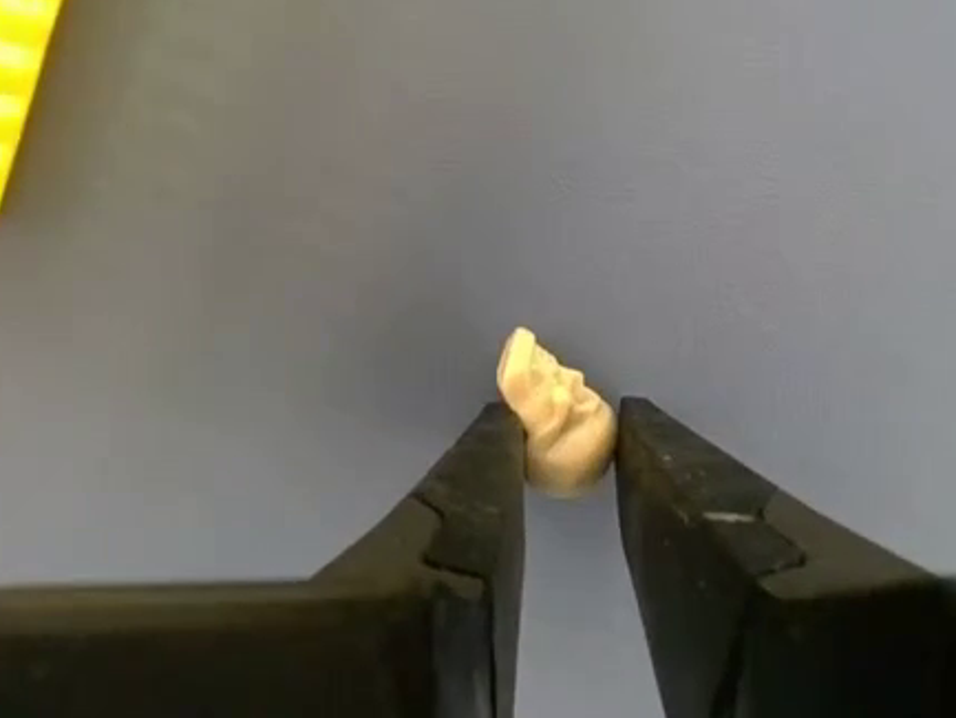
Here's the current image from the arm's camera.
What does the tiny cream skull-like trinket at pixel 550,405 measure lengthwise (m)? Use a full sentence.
The length of the tiny cream skull-like trinket at pixel 550,405 is about 0.024 m.
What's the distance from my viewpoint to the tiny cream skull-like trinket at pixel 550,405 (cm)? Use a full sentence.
The camera sees the tiny cream skull-like trinket at pixel 550,405 at a depth of 10.2 cm.
